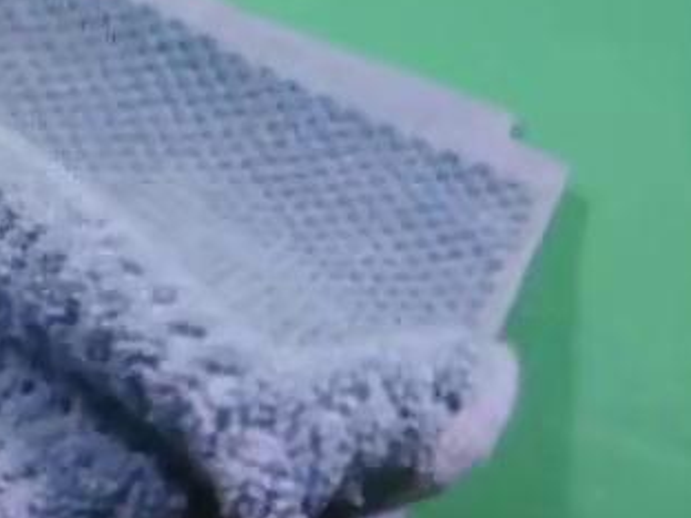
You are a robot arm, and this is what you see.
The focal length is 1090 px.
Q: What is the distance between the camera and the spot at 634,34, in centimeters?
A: 42.0 cm.
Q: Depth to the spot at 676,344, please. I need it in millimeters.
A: 382 mm.
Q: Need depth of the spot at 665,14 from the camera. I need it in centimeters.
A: 42.4 cm.
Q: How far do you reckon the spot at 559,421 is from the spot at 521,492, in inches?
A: 1.1 in.
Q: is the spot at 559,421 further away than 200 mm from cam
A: Yes.
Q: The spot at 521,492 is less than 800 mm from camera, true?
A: Yes.
